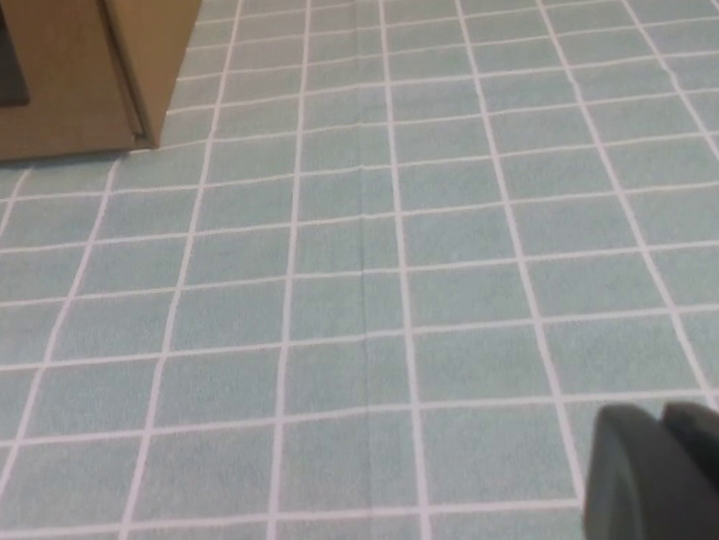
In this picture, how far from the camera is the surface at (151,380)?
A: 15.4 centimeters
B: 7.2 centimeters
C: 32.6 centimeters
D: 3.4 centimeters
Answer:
C
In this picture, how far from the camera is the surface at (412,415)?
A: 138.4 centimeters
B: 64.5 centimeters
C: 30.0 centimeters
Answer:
C
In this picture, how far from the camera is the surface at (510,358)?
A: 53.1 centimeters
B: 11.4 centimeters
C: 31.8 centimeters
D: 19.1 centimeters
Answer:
C
